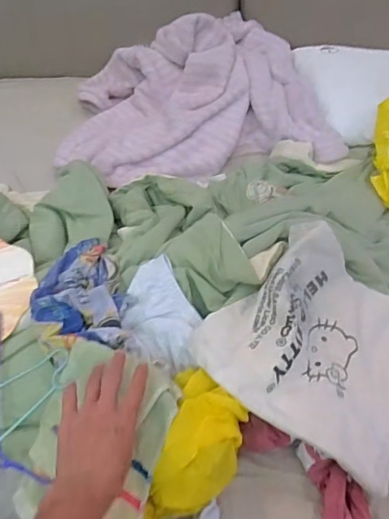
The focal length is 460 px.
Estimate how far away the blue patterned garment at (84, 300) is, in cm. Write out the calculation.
Edges: (87, 239), (88, 341)
Physical size ≈ 15.3 cm
Size in the image = √((88 − 87)² + (341 − 239)²) = 102 px
Depth = focal length × physical size ÷ size in the image = 460 × 15.3 ÷ 102 = 69.0 cm
